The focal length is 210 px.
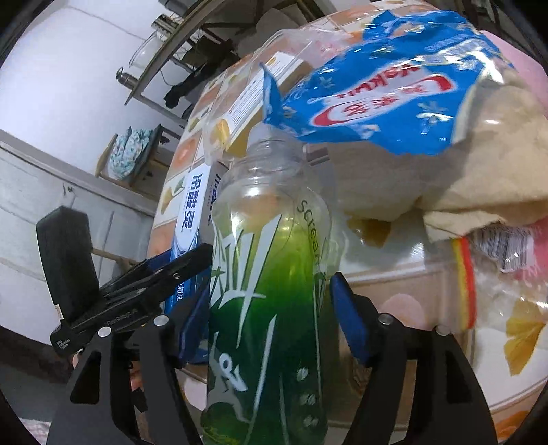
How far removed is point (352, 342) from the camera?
73mm

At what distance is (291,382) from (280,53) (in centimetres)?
24.0

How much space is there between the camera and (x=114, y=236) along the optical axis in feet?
4.474

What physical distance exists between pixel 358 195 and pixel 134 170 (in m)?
1.461

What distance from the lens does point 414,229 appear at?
0.327 feet

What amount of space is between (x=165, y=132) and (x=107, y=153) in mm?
467

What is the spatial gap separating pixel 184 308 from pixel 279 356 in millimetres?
45

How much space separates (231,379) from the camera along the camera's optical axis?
0.228ft

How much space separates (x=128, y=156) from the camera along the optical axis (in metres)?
1.126

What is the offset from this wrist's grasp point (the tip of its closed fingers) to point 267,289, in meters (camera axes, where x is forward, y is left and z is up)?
(-0.048, 0.003, 0.011)

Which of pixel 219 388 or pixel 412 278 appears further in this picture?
pixel 412 278

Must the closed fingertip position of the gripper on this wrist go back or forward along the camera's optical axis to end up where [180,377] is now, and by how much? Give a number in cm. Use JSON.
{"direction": "forward", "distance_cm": 4.8}

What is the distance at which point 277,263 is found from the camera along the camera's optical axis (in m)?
0.085

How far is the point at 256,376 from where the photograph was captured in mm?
68

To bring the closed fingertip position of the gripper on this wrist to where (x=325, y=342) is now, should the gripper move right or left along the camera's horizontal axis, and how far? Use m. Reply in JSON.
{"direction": "right", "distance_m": 0.031}

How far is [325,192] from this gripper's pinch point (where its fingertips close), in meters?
0.073

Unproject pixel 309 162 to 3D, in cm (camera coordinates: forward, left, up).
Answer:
(16.6, -3.1, 5.3)

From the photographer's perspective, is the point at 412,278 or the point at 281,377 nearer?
the point at 281,377

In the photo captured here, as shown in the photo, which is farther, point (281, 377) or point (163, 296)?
point (163, 296)

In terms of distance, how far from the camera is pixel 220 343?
0.079 m

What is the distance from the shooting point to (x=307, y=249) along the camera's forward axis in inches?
3.57

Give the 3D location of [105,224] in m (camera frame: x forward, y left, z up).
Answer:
(1.306, 1.338, 0.010)

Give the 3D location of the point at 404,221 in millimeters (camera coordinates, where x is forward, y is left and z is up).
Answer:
(106, -77, 2)

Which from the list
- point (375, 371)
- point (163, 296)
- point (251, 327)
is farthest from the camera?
point (163, 296)

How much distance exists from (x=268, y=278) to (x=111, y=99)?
1.895 m

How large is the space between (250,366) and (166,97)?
144.1cm

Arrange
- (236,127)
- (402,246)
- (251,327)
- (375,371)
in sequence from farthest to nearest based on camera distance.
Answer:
1. (236,127)
2. (402,246)
3. (251,327)
4. (375,371)
